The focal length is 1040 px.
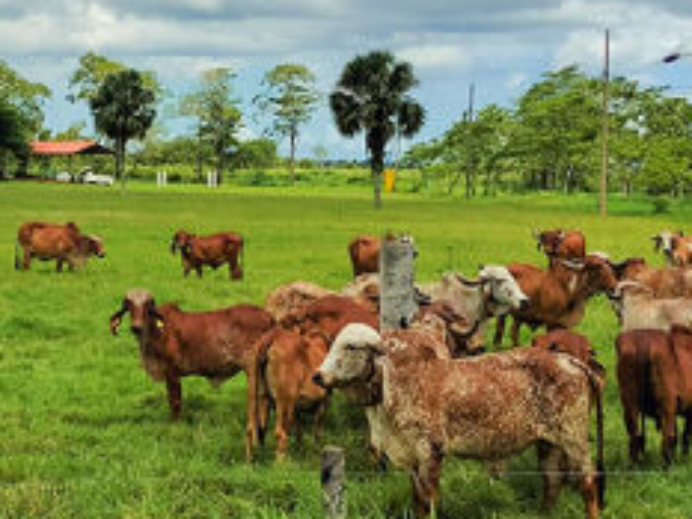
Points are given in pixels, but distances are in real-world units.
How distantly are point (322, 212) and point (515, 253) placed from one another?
2233cm

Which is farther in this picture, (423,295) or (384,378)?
(423,295)

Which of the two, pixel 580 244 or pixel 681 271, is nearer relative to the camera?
pixel 681 271

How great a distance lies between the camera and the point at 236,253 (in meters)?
23.0

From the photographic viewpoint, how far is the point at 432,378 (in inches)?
284

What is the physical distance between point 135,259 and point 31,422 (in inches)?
644

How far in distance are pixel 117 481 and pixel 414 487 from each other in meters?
2.41

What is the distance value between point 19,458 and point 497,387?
13.7 ft

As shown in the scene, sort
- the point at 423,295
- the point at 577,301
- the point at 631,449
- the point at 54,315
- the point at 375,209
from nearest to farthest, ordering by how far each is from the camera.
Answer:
1. the point at 631,449
2. the point at 423,295
3. the point at 577,301
4. the point at 54,315
5. the point at 375,209

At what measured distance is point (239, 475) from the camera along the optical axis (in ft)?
27.1

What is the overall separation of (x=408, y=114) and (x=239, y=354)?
49.3 metres

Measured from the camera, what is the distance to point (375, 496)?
25.2 ft

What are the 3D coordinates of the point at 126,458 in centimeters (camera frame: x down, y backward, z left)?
(165, -895, 183)

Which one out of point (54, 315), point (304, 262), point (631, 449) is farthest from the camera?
point (304, 262)

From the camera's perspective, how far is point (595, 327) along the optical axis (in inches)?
622

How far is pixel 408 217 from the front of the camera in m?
46.4

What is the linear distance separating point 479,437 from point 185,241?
1637cm

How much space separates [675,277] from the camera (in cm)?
1469

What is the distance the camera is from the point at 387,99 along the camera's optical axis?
57628mm

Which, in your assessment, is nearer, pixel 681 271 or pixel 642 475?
pixel 642 475

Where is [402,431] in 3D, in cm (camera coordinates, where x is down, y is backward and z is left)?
(116, -716, -39)

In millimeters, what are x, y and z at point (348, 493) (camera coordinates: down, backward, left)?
(1694, -7720, -30)

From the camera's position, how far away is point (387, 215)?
49106 mm
